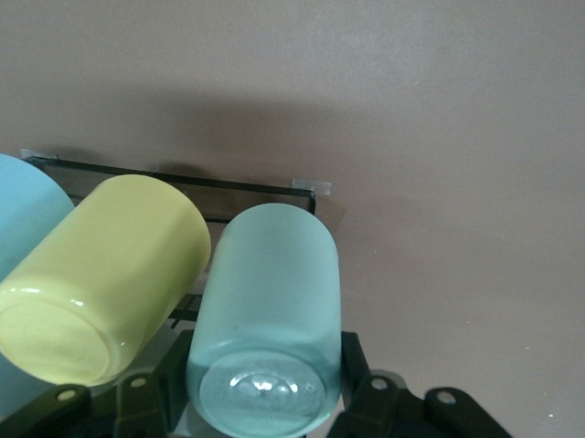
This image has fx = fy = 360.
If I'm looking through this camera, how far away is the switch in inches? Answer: switch not visible
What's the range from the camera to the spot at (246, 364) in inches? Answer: 4.8in
